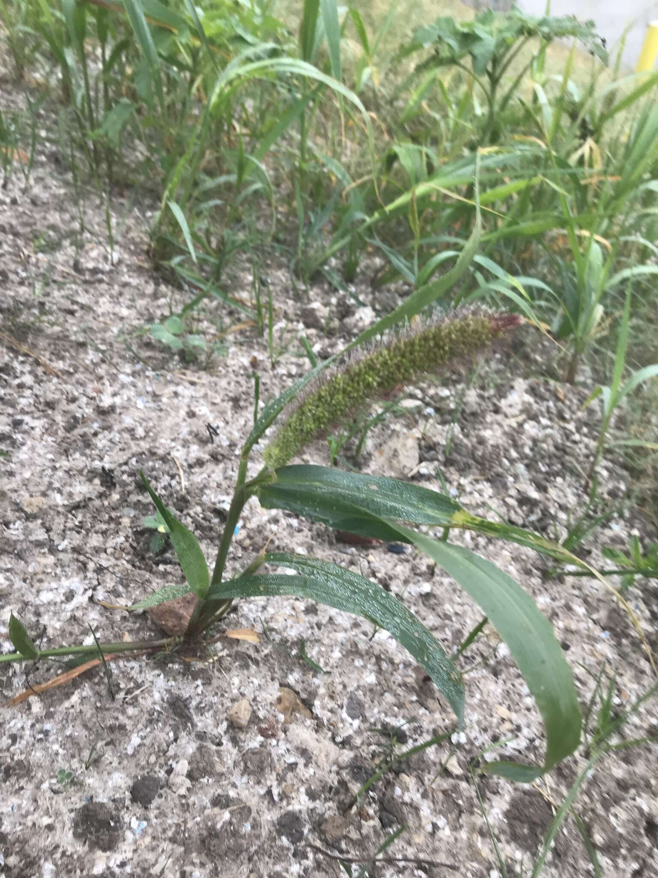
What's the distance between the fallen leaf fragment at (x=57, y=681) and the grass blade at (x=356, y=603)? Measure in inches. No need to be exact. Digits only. 4
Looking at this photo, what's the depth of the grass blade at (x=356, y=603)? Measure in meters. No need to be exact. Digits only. 0.24
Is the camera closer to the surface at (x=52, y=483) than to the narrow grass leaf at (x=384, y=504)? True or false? False
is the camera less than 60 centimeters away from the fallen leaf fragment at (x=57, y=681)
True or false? True
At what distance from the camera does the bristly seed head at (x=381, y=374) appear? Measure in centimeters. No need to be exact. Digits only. 24
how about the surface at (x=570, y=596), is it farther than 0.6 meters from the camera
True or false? False
